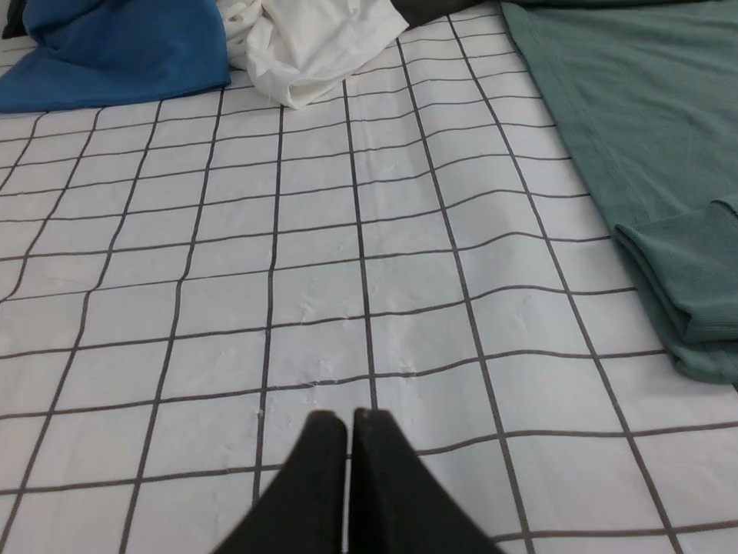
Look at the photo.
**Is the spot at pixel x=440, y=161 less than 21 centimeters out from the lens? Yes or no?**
no

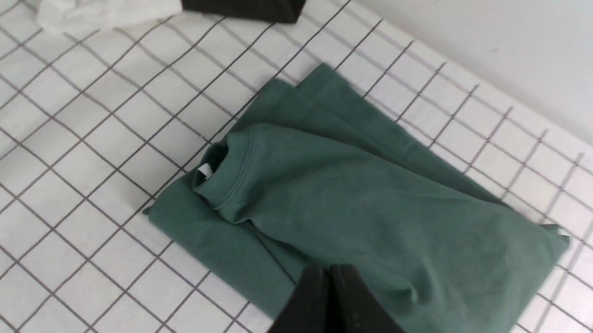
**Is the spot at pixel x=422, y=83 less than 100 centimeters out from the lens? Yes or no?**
yes

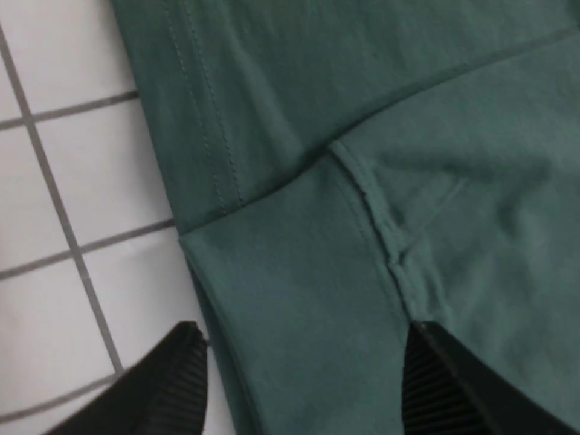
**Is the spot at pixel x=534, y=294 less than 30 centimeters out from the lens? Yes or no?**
yes

